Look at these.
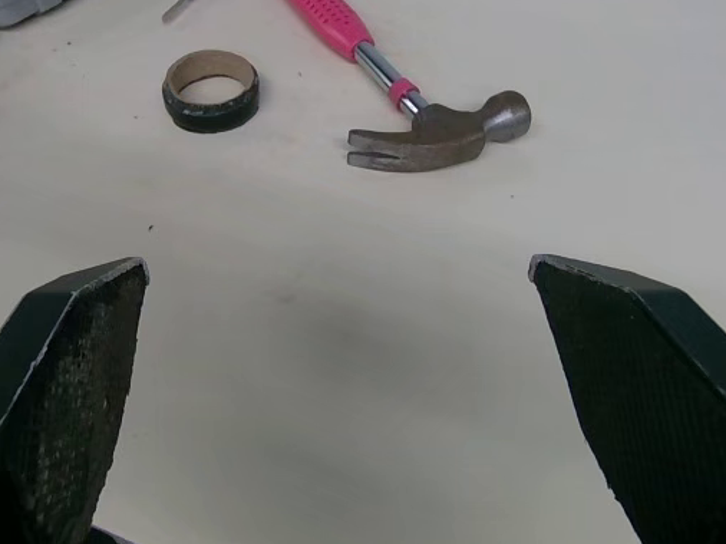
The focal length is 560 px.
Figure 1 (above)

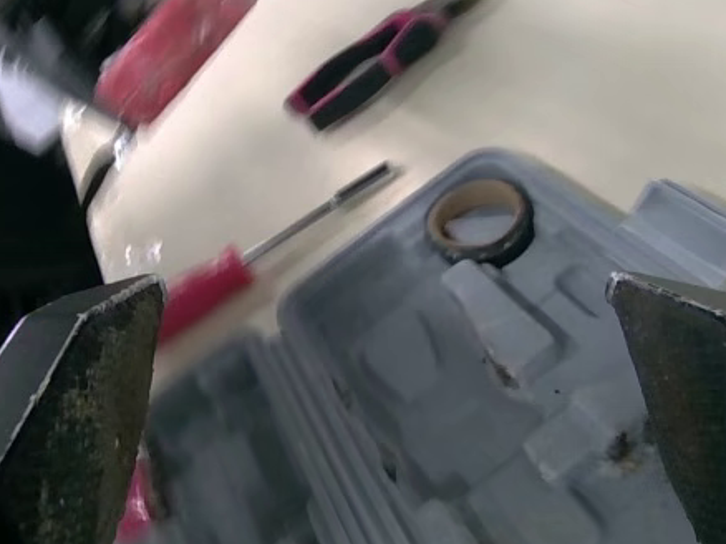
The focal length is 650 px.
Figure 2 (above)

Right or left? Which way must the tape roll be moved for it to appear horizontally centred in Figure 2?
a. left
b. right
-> a.
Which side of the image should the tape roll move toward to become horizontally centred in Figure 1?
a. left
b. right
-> b.
